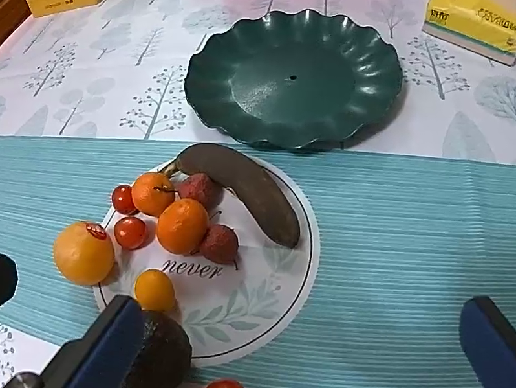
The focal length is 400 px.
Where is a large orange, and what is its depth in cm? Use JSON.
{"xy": [183, 223], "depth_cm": 29.8}
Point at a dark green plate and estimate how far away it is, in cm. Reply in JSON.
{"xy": [280, 79], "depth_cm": 43.8}
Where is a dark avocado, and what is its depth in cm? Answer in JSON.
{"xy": [161, 363], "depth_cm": 22.4}
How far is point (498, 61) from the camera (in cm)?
46.5
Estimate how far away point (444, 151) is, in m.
0.378
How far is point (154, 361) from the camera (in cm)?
22.1
